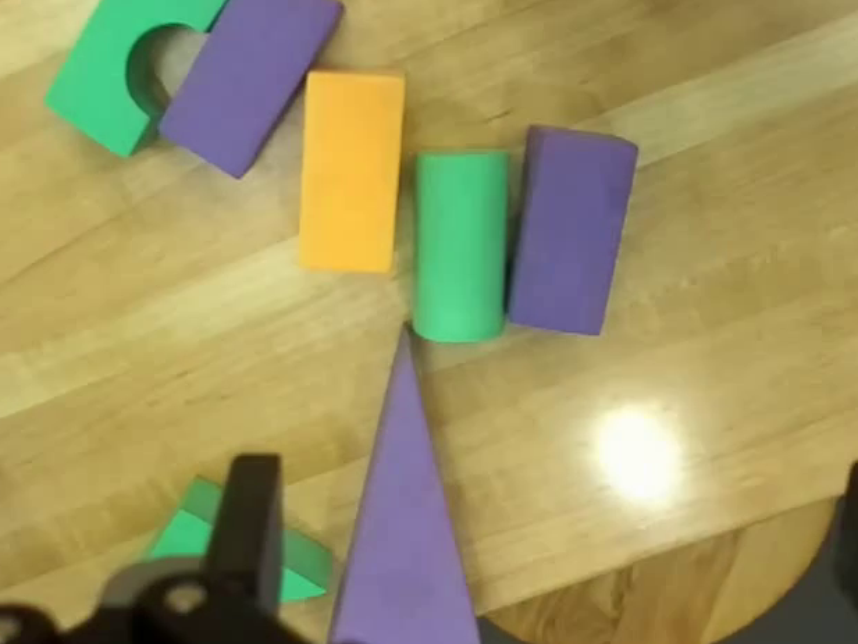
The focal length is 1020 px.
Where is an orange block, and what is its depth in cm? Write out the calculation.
Pixel: (355, 98)
Edges: (345, 270), (355, 75)
Size in pixels = √((355 − 345)² + (270 − 75)²) = 195 px
Physical size ≈ 7.3 cm
Distance = focal length × physical size / size in pixels = 1020 × 7.3 / 195 = 38.2 cm
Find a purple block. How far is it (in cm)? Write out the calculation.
Pixel: (281, 14)
Edges: (206, 40), (295, 93)
Size in pixels = √((295 − 206)² + (93 − 40)²) = 104 px
Physical size ≈ 3.8 cm
Distance = focal length × physical size / size in pixels = 1020 × 3.8 / 104 = 37.3 cm
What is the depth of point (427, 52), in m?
0.411
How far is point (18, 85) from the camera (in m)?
0.423
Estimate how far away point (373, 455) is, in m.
0.439
